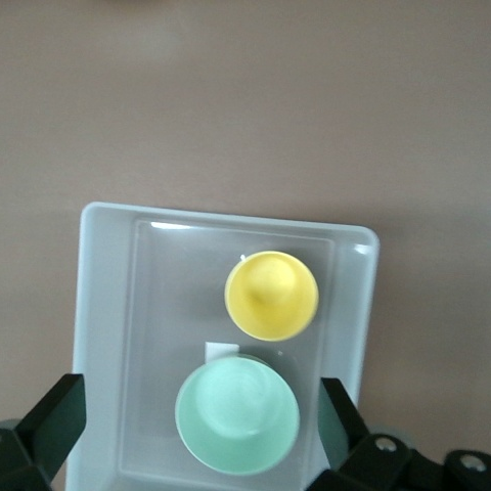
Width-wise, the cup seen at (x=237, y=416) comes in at 12.1 cm.
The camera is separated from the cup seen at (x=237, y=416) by 43.3 cm.
